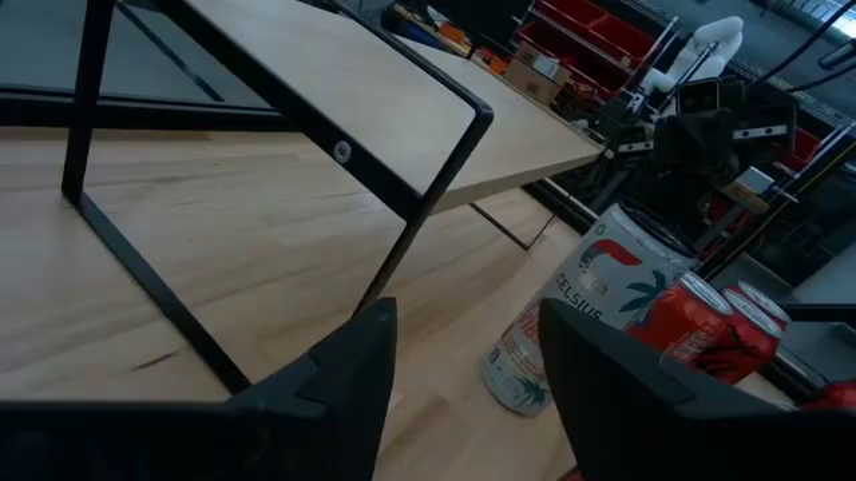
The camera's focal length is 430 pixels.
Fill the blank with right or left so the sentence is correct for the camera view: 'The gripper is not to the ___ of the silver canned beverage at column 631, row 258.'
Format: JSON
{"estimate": "right"}
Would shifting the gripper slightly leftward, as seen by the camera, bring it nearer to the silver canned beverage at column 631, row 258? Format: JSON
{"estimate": "no"}
